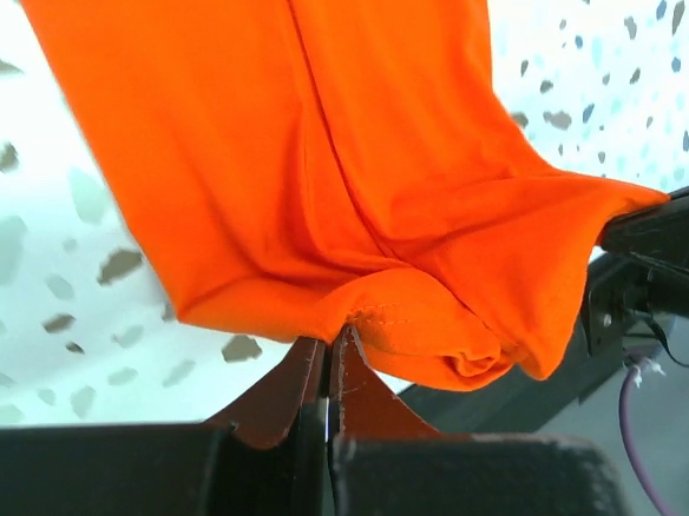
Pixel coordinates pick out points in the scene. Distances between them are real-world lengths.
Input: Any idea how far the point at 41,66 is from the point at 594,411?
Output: 464 mm
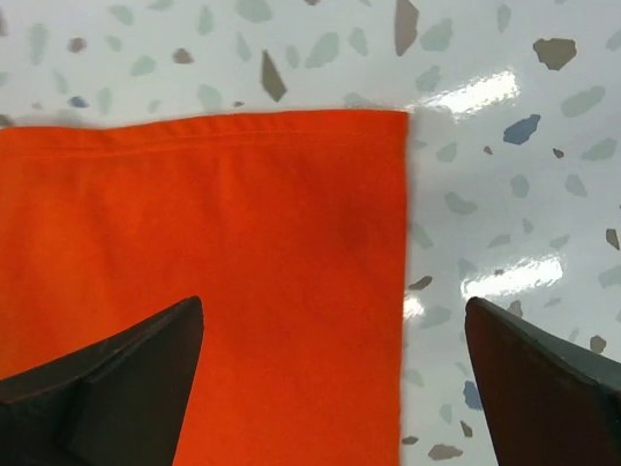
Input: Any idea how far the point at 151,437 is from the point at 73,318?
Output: 233 mm
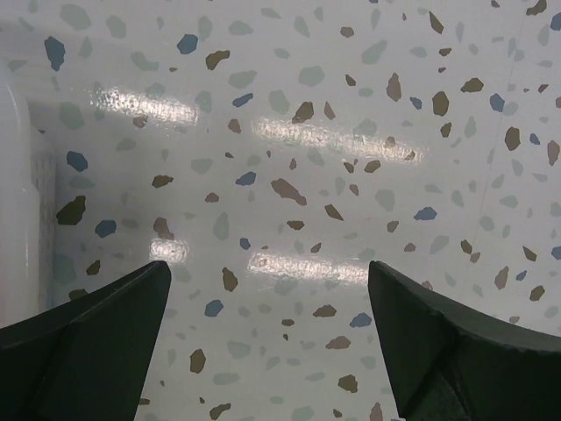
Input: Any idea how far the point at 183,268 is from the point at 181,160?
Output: 81 mm
